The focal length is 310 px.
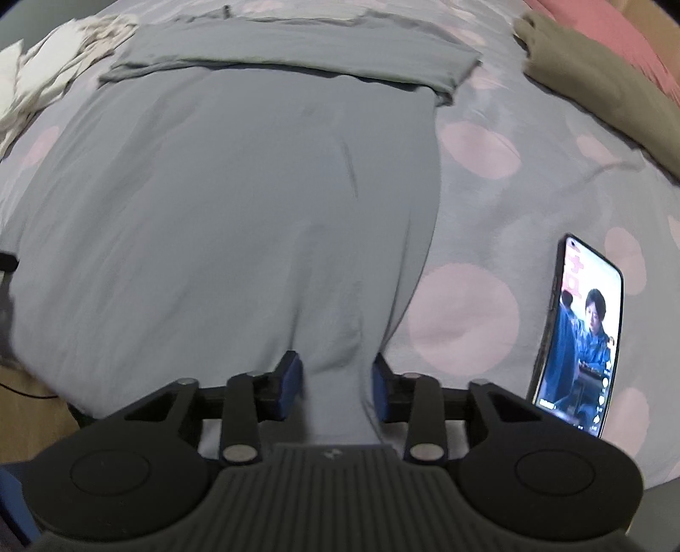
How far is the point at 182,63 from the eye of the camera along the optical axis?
266 mm

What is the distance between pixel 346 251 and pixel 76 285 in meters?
0.192

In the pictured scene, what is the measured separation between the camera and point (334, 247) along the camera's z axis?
0.188 metres

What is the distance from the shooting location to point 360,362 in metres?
0.163

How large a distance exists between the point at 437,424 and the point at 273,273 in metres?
0.133

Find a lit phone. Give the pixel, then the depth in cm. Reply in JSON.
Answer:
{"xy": [580, 335], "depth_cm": 16.2}

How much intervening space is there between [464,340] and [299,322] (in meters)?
0.093

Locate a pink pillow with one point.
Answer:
[628, 38]

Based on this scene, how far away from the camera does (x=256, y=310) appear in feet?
0.568

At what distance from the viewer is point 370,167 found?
0.213 metres

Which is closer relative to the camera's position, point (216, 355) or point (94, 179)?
point (216, 355)

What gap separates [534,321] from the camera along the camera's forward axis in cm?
17.4

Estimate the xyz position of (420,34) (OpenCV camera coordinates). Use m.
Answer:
(0.113, -0.328, 0.308)

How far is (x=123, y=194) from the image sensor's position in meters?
0.202

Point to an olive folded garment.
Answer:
[595, 80]

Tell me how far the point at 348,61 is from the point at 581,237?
0.268 metres

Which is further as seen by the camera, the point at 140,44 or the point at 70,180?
the point at 140,44

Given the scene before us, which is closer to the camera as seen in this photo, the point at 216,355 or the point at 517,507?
the point at 517,507

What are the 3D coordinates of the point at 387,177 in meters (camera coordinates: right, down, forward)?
(0.037, -0.075, 0.210)

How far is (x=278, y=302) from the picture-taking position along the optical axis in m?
0.175
